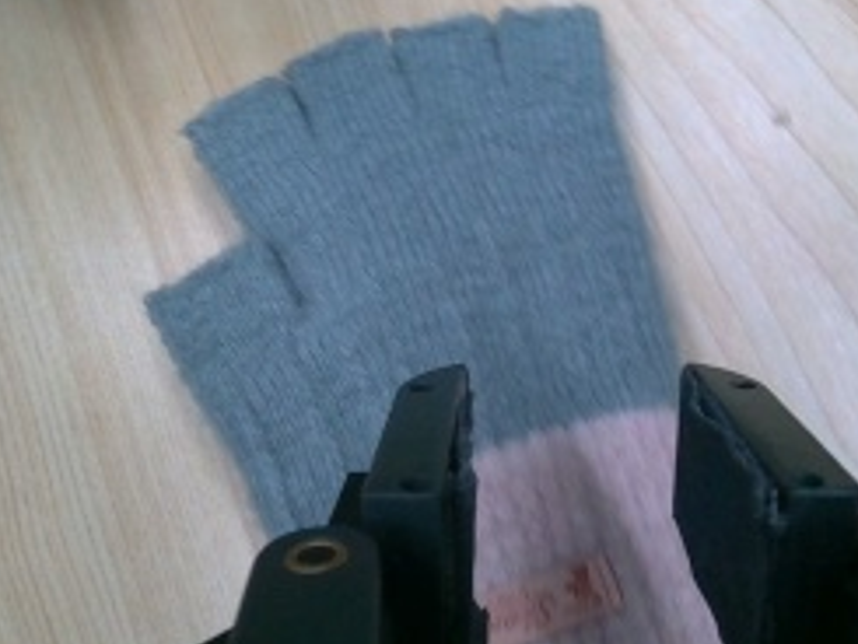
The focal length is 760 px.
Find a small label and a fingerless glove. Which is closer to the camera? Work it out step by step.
Small label: pixel (551, 603), depth ≈ 13.3 cm
Fingerless glove: pixel (425, 271), depth ≈ 16.6 cm
Depths: 13.3 < 16.6
Closer: small label
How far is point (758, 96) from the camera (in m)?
0.179
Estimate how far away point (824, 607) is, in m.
0.075
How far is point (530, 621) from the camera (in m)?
0.131
